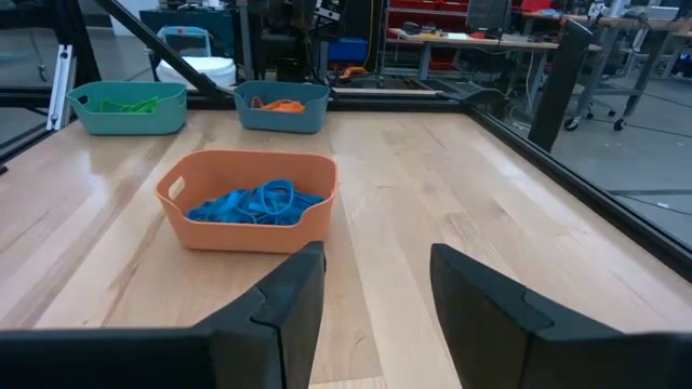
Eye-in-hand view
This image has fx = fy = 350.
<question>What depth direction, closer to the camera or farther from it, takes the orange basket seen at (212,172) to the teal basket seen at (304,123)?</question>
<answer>Farther</answer>
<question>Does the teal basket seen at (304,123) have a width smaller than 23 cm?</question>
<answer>Yes</answer>
